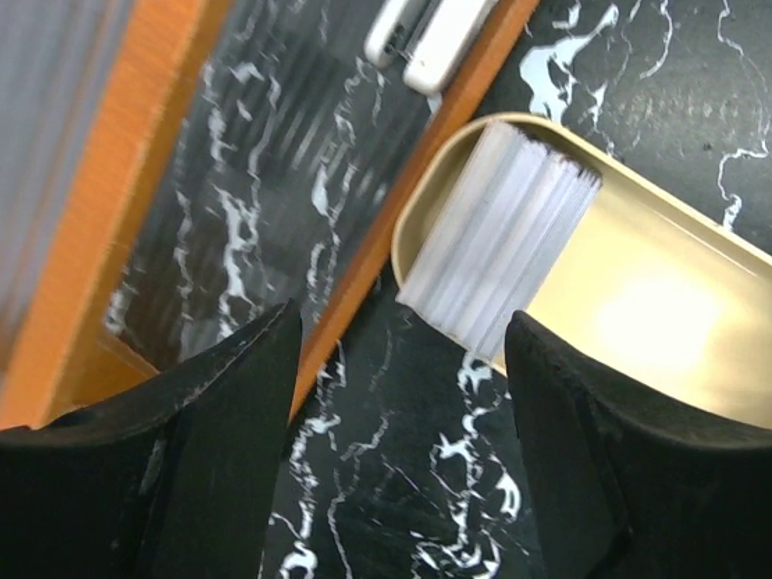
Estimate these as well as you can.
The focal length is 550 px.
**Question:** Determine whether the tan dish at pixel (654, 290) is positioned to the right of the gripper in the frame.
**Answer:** Yes.

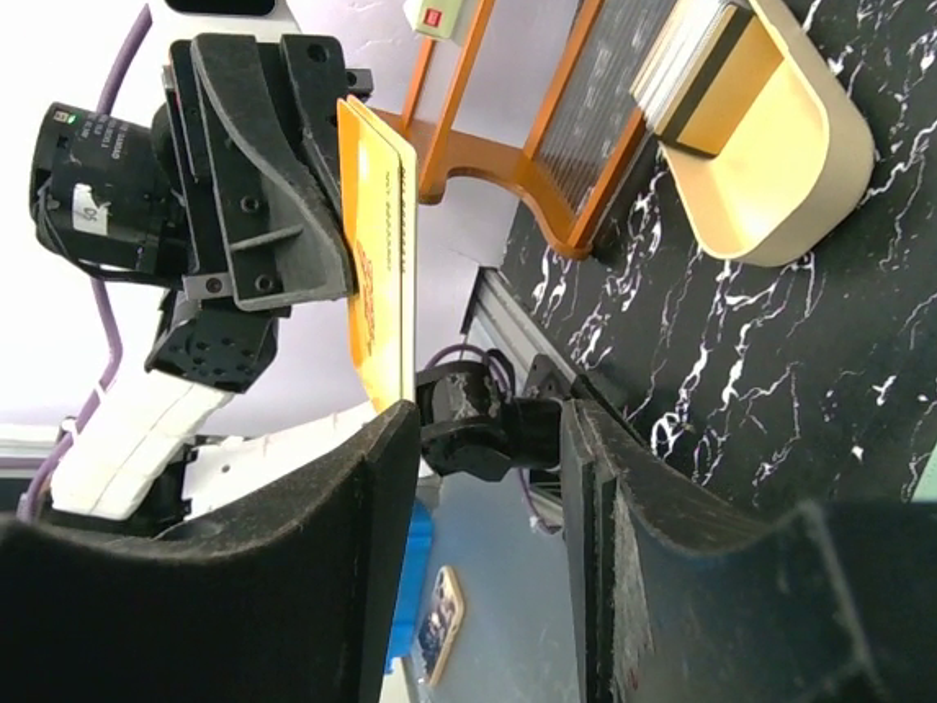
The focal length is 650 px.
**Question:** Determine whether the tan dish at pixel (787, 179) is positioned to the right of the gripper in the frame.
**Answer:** Yes.

